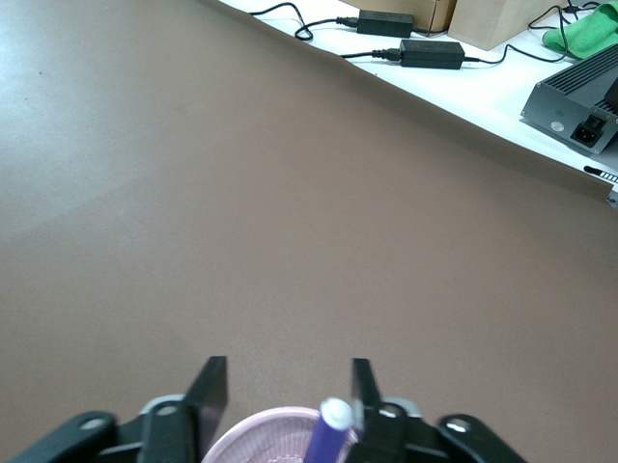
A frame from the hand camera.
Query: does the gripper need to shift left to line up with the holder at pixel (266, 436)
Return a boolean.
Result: True
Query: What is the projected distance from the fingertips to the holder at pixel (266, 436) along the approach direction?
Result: About 2.9 inches
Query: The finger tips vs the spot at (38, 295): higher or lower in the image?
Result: Lower
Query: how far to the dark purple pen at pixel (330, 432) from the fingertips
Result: About 1.1 inches
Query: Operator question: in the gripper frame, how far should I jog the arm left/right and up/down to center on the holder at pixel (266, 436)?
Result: Left by 0.8 inches and down by 3.0 inches
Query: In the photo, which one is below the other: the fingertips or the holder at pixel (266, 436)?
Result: The holder at pixel (266, 436)
